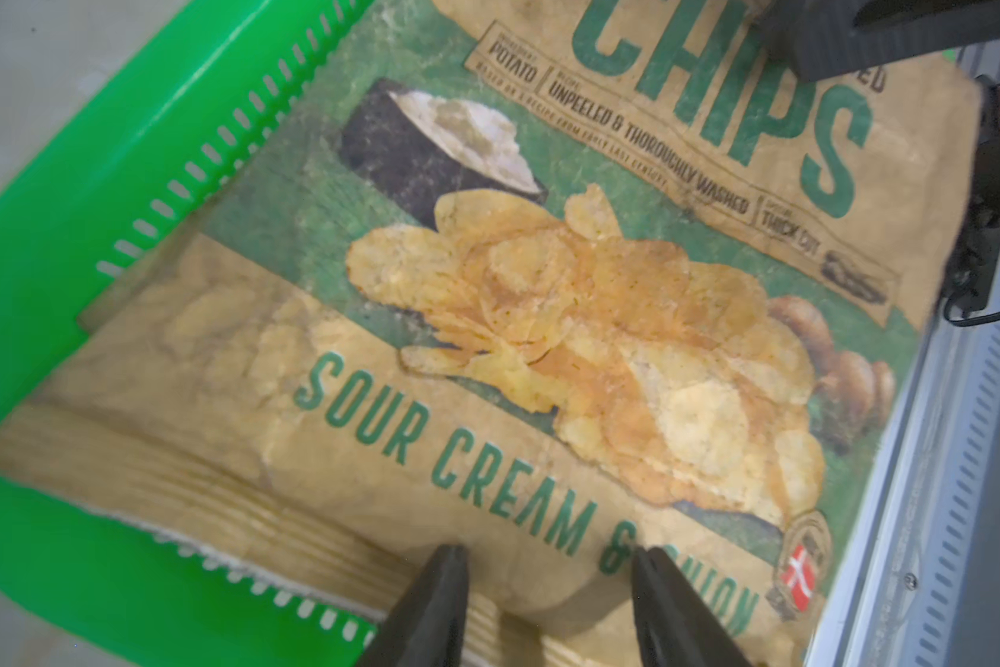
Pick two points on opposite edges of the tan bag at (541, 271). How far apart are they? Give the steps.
True size ≈ 19.3 cm
Edge pixels: (254, 161), (890, 406)
Apparent size = √((890 − 254)² + (406 − 161)²) = 682 px
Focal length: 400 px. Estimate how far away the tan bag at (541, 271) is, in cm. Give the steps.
Distance = focal length × true size / apparent size = 400 × 19.3 / 682 = 11.3 cm
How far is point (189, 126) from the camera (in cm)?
11.3
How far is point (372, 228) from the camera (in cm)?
10.3
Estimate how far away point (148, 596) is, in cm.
9.9
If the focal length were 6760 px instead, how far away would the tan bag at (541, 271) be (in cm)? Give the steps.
Distance = focal length × true size / apparent size = 6760 × 19.3 / 682 = 191.3 cm
